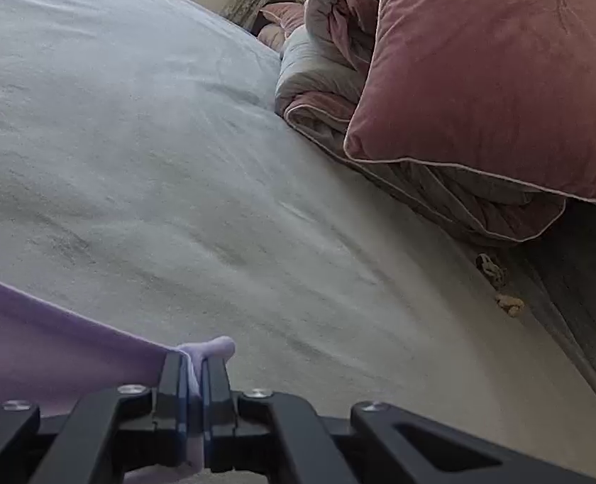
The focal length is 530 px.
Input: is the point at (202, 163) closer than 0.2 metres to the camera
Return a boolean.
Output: False
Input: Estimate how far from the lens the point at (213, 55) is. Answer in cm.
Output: 76.4 centimetres.
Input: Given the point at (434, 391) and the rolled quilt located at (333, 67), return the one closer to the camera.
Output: The point at (434, 391).
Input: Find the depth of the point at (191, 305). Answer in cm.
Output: 24.9 centimetres.
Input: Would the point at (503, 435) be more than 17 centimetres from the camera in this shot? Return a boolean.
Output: True
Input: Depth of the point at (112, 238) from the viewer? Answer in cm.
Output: 24.8 centimetres.
